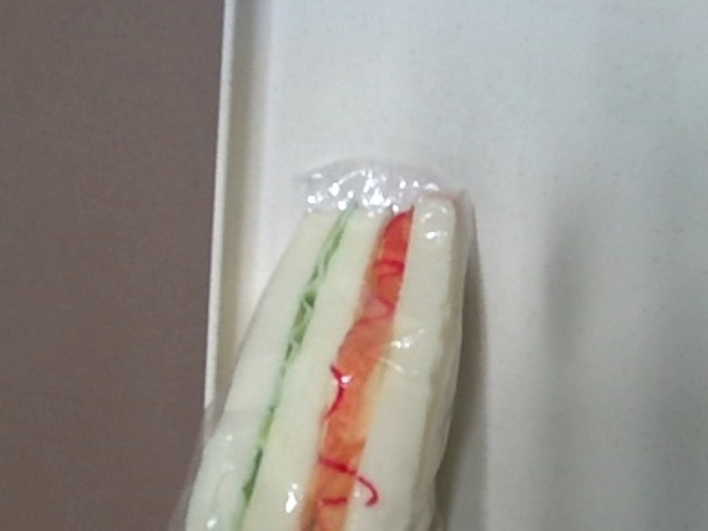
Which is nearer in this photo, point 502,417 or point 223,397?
point 502,417

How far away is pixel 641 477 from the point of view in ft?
0.609

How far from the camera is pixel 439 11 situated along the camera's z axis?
192mm

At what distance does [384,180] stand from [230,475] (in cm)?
9.3

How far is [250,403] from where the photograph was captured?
0.159m

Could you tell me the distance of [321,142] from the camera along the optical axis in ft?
0.670

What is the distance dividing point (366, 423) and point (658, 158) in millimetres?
100

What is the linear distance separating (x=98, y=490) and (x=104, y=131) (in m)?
0.124

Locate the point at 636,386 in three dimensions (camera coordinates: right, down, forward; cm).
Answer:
(7.5, 3.2, 18.5)

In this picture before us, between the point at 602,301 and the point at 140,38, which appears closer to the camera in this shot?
the point at 602,301

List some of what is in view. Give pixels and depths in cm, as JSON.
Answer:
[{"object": "sandwich", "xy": [332, 486], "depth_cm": 14.6}, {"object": "tray", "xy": [658, 158], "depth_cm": 18.0}]

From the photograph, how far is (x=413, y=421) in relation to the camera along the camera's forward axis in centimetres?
15.5

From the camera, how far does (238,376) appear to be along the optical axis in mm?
167

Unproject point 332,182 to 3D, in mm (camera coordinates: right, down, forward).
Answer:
(-6, -24, 204)

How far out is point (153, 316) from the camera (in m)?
0.227

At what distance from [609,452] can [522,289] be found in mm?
50

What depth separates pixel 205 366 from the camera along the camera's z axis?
0.223 m

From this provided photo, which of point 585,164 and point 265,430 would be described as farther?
point 585,164
